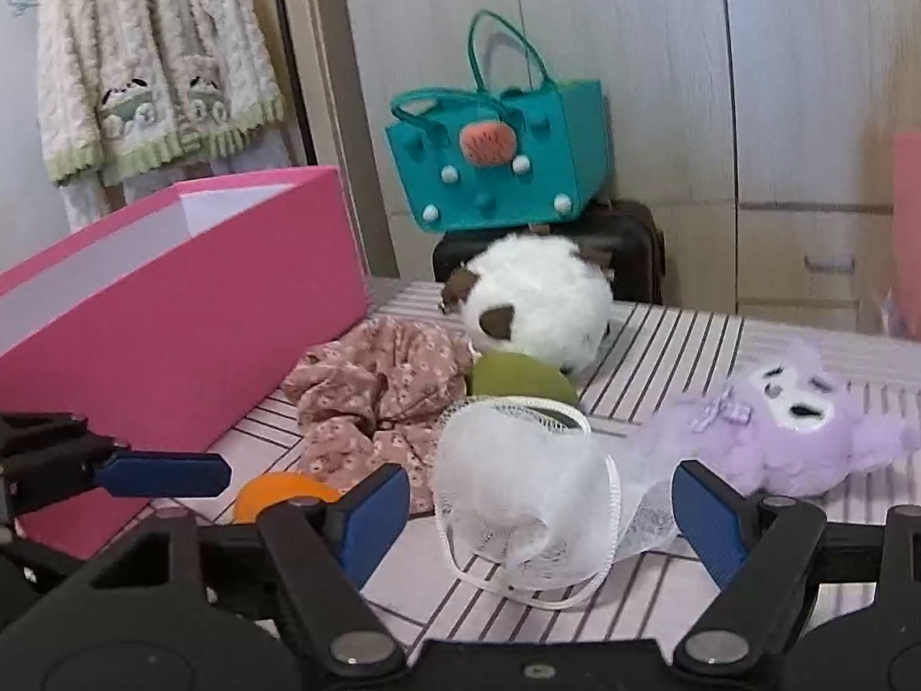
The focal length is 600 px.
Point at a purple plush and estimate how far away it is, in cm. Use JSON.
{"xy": [785, 428], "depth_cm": 21.3}
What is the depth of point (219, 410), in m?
0.304
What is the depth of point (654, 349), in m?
0.342
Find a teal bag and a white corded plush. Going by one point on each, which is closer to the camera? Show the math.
Teal bag: pixel (552, 162), depth ≈ 87.0 cm
White corded plush: pixel (561, 296), depth ≈ 29.4 cm
Compare the depths: 29.4 < 87.0
Answer: white corded plush
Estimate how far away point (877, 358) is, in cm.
30.4
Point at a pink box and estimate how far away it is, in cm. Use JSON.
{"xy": [159, 322], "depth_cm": 26.0}
